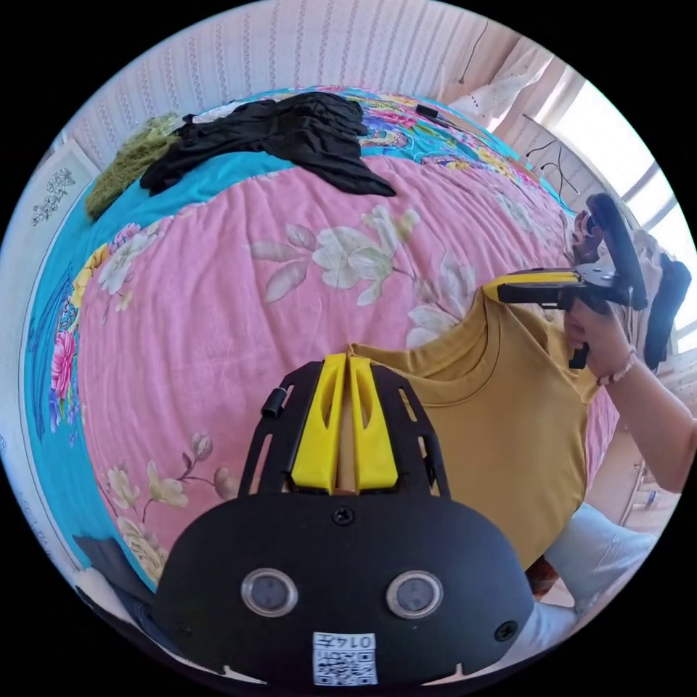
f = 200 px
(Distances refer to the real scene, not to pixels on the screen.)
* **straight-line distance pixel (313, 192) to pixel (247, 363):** 0.261 metres
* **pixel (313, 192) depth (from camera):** 0.244 metres
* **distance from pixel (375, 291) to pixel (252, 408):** 0.173 metres
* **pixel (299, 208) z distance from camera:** 0.231 metres
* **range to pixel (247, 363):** 0.181 metres
